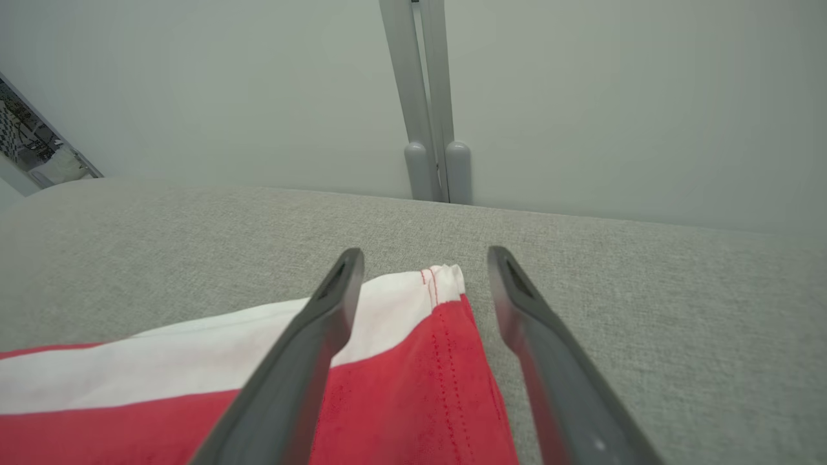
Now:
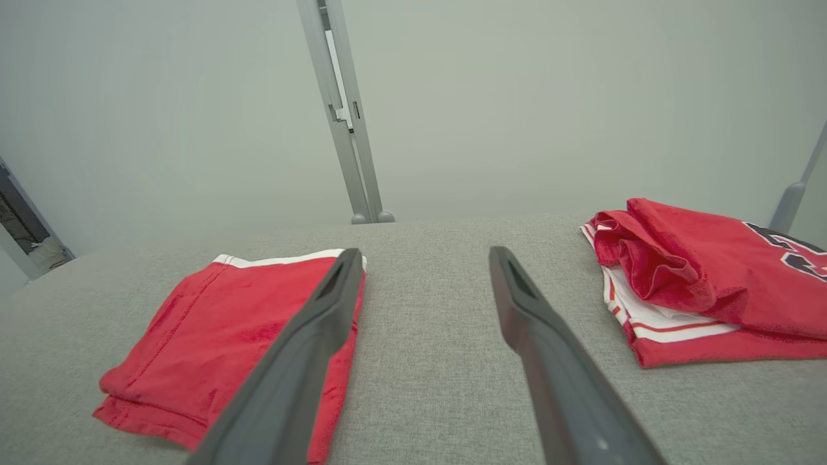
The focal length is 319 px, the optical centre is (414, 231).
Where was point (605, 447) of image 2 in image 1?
on the gripper
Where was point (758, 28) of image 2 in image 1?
out of view
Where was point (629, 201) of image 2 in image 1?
out of view
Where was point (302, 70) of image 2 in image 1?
out of view
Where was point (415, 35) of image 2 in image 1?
out of view
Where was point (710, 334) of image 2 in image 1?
out of view
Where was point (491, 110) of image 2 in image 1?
out of view
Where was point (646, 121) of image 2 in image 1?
out of view
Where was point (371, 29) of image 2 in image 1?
out of view
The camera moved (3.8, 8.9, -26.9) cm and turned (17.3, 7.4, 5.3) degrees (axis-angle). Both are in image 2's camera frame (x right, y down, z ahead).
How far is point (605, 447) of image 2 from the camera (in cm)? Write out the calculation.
Same point in image 1: it moves with the camera, so can't triangulate
Depth: about 5.1 cm
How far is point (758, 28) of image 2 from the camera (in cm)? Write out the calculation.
Same point in image 1: out of view, so can't triangulate
Depth: about 53.5 cm
